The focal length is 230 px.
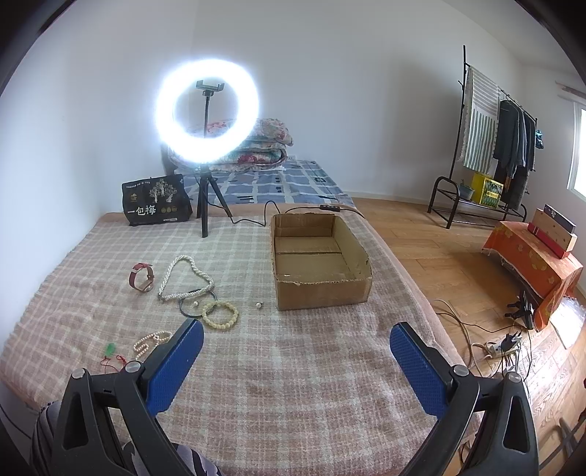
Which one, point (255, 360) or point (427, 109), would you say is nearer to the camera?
point (255, 360)

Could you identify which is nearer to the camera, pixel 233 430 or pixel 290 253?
pixel 233 430

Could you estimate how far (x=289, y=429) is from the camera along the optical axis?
210mm

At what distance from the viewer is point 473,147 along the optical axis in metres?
1.310

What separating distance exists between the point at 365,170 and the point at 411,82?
989 millimetres

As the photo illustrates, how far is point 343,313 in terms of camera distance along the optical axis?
1.231 feet

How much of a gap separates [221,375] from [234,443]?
0.101 metres

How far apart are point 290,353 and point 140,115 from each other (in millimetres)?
1224

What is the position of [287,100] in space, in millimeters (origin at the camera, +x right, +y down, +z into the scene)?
(-60, -1193, 1449)

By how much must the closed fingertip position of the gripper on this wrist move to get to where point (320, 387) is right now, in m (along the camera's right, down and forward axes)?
(0.032, 0.139, 0.132)

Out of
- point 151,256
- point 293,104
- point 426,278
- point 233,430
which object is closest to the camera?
point 233,430

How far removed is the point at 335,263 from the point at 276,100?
155.5cm

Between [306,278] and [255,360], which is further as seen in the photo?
[306,278]

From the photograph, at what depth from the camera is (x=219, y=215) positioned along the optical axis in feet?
2.249

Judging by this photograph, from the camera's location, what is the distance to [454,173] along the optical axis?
65.77 inches

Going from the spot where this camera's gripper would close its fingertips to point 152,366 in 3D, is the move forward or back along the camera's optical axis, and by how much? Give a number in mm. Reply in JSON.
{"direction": "back", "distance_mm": 66}

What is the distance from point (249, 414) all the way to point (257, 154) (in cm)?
129.8

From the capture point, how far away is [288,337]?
1.086 ft

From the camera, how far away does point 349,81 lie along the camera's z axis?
136.9 centimetres

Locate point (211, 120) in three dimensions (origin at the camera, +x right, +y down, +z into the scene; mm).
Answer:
(-644, -1040, 1438)

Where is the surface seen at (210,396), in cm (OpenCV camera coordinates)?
(-11.1, 18.5, 23.7)

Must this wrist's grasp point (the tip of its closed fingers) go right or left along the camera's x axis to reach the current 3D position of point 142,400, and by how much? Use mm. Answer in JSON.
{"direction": "left", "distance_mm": 48}

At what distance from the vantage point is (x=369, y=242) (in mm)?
567

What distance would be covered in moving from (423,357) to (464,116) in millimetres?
2115

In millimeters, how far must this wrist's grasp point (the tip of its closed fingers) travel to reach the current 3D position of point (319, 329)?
234

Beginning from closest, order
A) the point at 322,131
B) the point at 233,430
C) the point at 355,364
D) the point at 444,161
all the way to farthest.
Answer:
the point at 233,430
the point at 355,364
the point at 322,131
the point at 444,161

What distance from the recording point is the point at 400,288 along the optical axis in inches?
16.60
